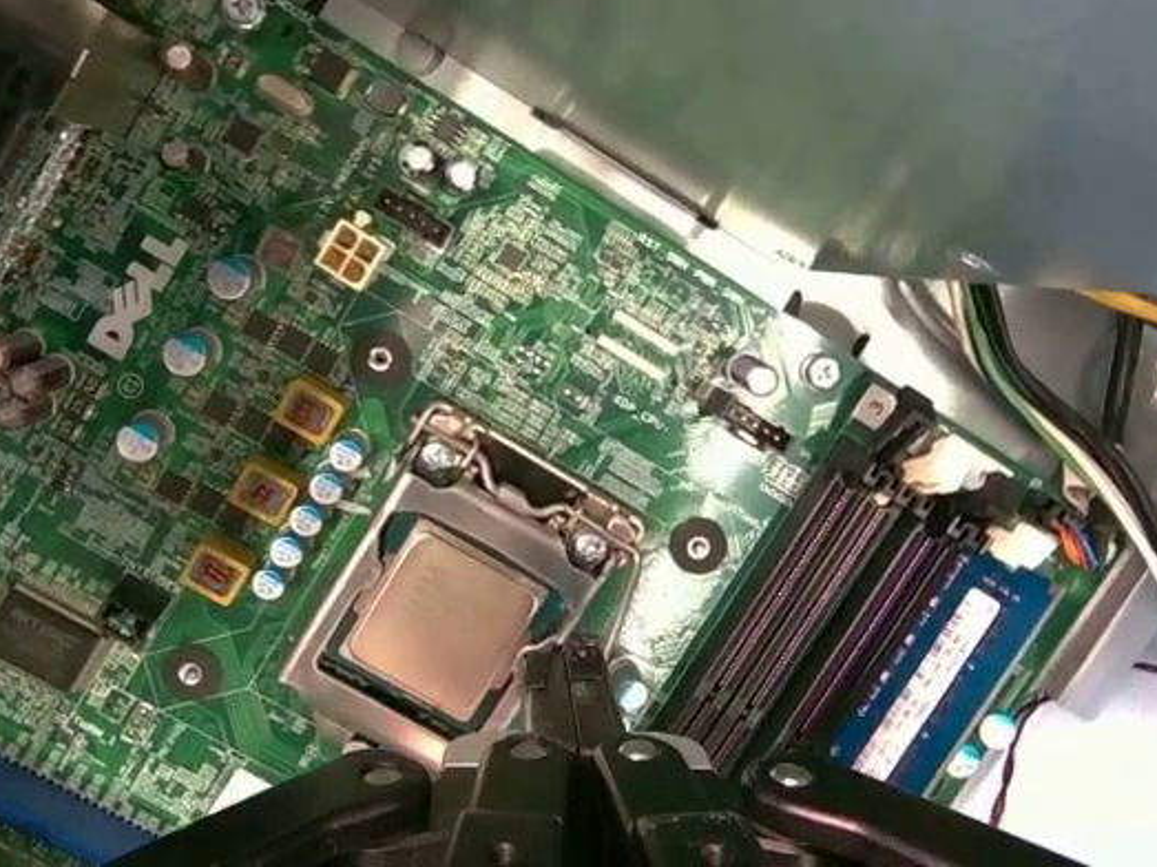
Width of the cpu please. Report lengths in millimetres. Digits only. 31
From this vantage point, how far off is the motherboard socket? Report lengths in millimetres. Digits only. 172
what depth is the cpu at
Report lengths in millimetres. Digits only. 173
